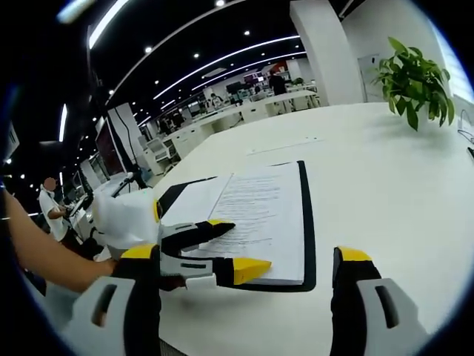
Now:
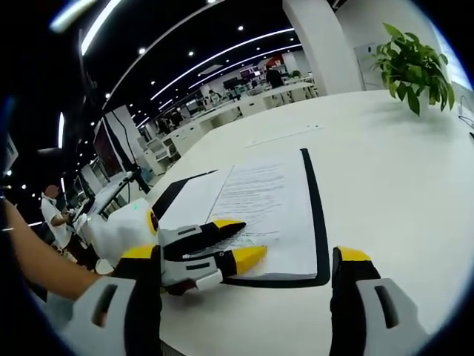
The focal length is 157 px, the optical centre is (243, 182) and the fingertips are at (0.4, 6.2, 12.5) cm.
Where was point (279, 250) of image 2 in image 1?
[272, 257]
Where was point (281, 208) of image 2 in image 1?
[275, 218]
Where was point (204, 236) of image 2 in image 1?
[199, 234]
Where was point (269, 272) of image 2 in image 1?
[261, 277]
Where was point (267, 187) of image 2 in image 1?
[263, 196]
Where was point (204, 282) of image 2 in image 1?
[199, 282]
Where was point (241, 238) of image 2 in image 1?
[237, 245]
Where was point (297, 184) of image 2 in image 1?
[291, 195]
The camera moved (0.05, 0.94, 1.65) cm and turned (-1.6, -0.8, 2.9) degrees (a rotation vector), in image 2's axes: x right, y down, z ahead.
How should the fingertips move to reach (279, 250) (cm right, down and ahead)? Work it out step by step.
Match in image 1: (272, 257)
Lens distortion: small
Corrected for the turn = (272, 257) rotated by (1.6, 0.8, -2.9) degrees = (278, 250)
Disparity in x = 278 - 279 = -1 px, too small to triangulate
Depth ≈ 17.6 cm
Right of the camera ≈ 4.5 cm
Down from the camera ≈ 8.4 cm
From the fingertips = (right, down, depth) - fingertips = (4.5, 8.4, 17.6) - (0.4, 6.2, 12.5) = (4.1, 2.2, 5.1) cm
Is that point where the fingertips would close? no
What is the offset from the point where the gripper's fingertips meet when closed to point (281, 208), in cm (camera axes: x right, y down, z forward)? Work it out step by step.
Match in image 1: (275, 218)
Lens distortion: small
Corrected for the turn = (275, 218) rotated by (1.6, 0.8, -2.9) degrees = (279, 212)
Disparity in y = 212 - 208 = 4 px, too small to triangulate
Depth ≈ 23.5 cm
Right of the camera ≈ 5.9 cm
Down from the camera ≈ 4.0 cm
From the fingertips = (right, down, depth) - fingertips = (5.9, 4.0, 23.5) - (0.4, 6.2, 12.5) = (5.5, -2.2, 11.0) cm
Is that point where the fingertips would close? no
